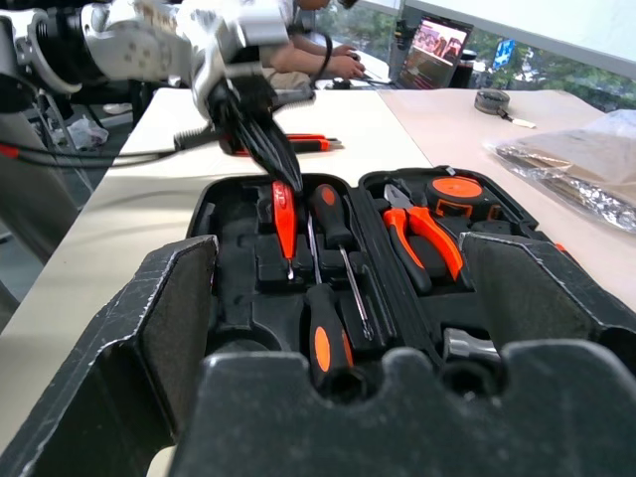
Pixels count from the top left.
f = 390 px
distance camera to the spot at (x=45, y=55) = 12.1 inches
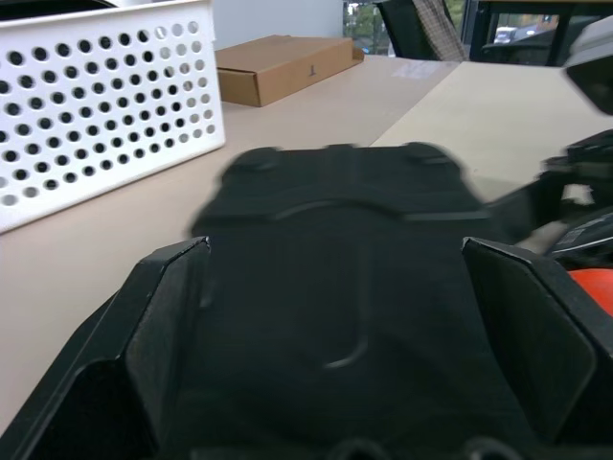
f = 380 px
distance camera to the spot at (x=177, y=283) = 3.1 inches
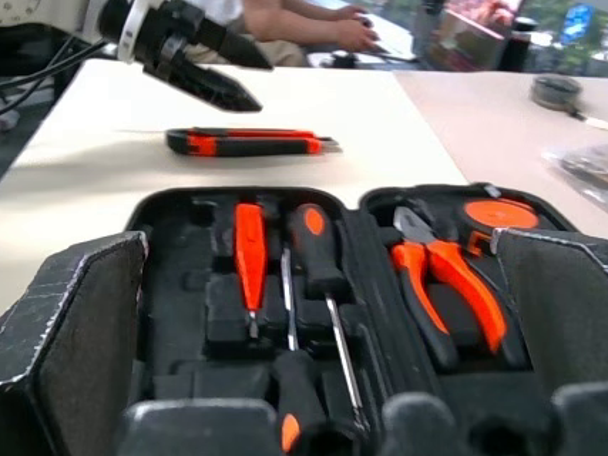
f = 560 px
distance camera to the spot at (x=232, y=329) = 11.5 inches
